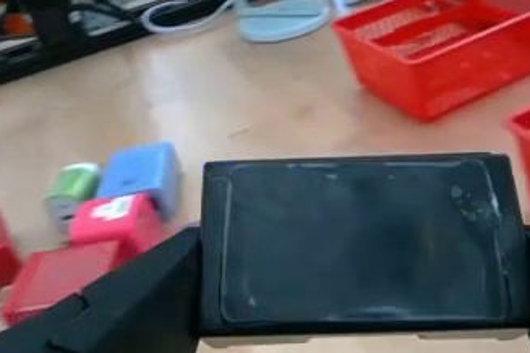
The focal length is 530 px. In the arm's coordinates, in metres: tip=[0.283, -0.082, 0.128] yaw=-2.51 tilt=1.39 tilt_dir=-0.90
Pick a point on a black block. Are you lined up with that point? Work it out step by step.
Black block: pixel (352, 245)
Going straight down, the gripper lands at: (358, 244)
Error right in the picture ≈ 0.001 m
Error up in the picture ≈ -0.013 m
Picture right, in the arm's axes = (cos(yaw), sin(yaw)) = (cos(-2.51), sin(-2.51)) = (-0.807, -0.590)
Picture up, in the arm's axes = (-sin(yaw), cos(yaw)) = (0.590, -0.807)
Move = error right · picture right + error up · picture up = 0.001 · (-0.807, -0.590) + (-0.013) · (0.590, -0.807) = (-0.008, 0.010) m
Goal = tip + move = (0.283, -0.082) + (-0.008, 0.010) = (0.275, -0.072) m
Length of the move = √((-0.008)² + 0.010²) = 0.013 m
Lined up (within 0.02 m)? 0.013 < 0.02, so yes
